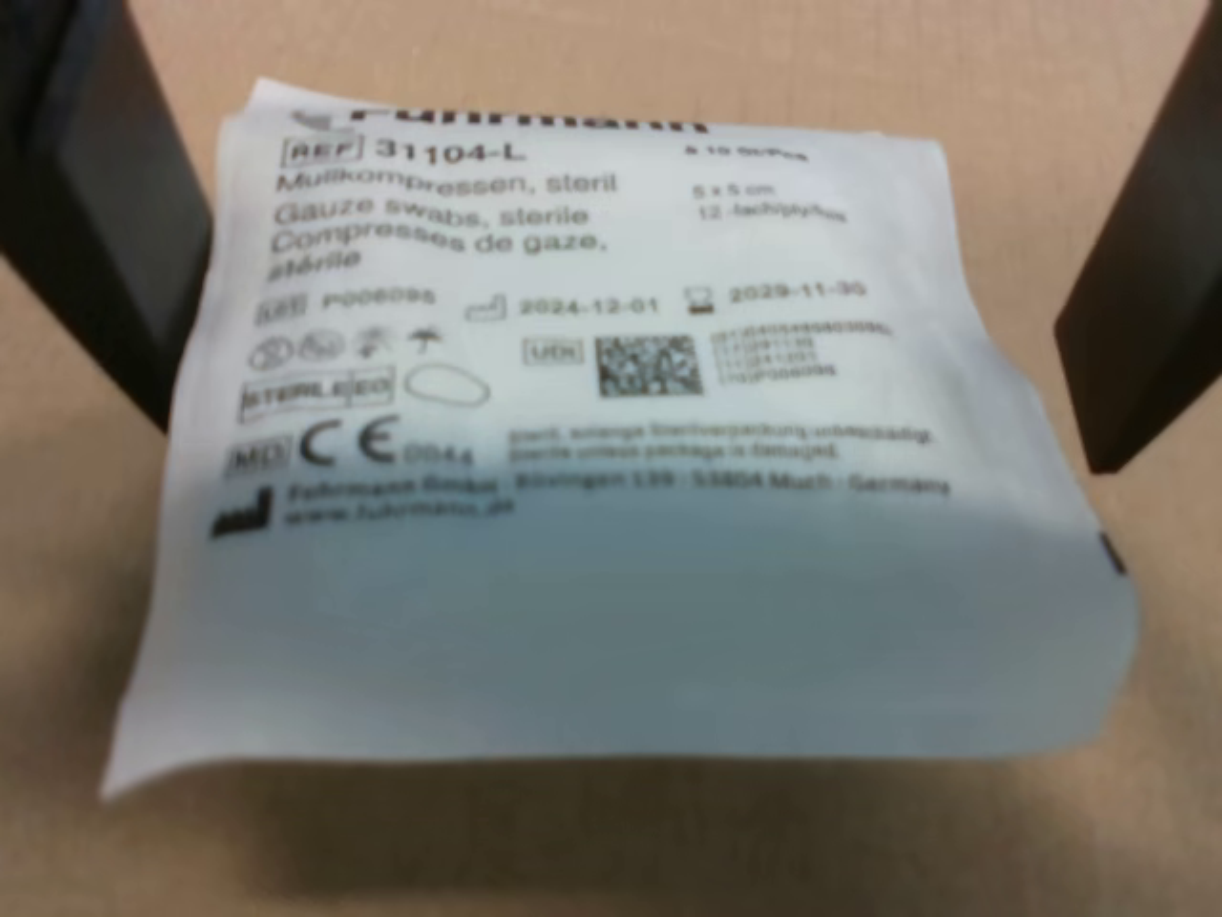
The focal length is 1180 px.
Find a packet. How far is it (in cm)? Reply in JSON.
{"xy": [596, 434], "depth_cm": 8.8}
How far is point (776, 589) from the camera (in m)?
0.081
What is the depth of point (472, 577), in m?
0.080
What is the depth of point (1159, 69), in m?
0.193
